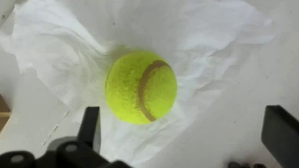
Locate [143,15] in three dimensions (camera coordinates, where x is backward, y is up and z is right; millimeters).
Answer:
(-274, 62, -6)

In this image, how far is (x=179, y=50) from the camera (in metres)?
0.289

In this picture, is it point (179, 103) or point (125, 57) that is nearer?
point (125, 57)

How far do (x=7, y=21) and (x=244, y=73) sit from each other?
0.752 feet

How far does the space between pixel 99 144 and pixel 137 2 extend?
0.522 ft

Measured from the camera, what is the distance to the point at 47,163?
0.365 feet

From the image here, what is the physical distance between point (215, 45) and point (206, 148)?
114 millimetres

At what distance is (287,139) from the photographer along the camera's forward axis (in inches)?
5.56

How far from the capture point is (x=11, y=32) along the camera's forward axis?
26.5 centimetres

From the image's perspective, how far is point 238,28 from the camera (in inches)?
11.41

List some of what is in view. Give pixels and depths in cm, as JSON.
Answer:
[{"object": "fuzzy yellow-green tennis ball", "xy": [141, 87], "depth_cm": 24.3}, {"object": "crumpled white sheet", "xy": [128, 16], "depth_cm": 27.2}]

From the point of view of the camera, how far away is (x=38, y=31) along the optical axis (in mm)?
262

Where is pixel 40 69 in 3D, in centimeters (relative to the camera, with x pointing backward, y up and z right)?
(-28.0, 1.3, -10.3)

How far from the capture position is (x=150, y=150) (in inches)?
12.82

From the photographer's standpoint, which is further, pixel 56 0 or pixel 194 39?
pixel 194 39

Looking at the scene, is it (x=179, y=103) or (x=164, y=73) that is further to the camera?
(x=179, y=103)

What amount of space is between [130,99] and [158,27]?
76mm

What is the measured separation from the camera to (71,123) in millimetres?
305
